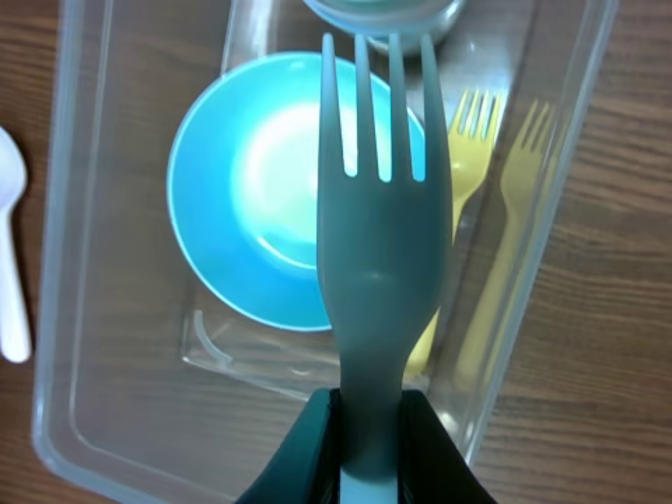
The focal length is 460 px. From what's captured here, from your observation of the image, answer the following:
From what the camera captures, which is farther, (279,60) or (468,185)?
(468,185)

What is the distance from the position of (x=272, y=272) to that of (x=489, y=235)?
0.12 meters

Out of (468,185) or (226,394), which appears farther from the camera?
(226,394)

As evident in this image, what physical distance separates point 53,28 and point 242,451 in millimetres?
288

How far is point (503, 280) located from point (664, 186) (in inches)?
3.69

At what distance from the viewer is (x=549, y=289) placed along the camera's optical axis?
0.24m

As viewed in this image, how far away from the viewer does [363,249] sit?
8.8 centimetres

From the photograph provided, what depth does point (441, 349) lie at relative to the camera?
0.860ft

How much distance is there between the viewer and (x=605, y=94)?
220 mm

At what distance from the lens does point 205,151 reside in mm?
215

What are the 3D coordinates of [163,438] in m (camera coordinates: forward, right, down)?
(0.316, -0.117, 0.127)

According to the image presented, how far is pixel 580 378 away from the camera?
0.25 meters

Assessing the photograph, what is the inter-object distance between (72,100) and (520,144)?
205 millimetres

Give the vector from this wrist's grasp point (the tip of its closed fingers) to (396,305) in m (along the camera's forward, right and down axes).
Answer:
(-0.008, 0.006, -0.024)

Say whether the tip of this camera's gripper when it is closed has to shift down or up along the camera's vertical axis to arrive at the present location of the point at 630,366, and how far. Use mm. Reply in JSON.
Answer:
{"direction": "down", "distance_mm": 29}

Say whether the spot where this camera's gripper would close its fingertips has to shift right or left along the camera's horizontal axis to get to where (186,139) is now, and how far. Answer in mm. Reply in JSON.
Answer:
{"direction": "left", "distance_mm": 71}

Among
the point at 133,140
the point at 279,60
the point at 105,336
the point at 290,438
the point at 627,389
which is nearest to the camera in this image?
the point at 290,438

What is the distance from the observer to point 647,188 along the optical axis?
0.22 m

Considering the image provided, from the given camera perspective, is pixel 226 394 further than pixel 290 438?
Yes

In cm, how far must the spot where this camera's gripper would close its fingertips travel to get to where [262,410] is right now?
21.8

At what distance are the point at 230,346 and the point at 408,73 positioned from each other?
7.64 inches

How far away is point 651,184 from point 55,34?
1.147ft

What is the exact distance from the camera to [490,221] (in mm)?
243

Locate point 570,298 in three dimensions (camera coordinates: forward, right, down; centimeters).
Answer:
(24.1, 12.9, 2.6)

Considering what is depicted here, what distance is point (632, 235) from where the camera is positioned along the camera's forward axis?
0.748 feet

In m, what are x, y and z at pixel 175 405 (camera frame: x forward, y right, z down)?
(0.309, -0.106, 0.102)

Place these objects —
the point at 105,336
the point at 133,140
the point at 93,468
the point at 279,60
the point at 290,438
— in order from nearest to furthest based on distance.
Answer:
the point at 290,438 → the point at 279,60 → the point at 93,468 → the point at 133,140 → the point at 105,336
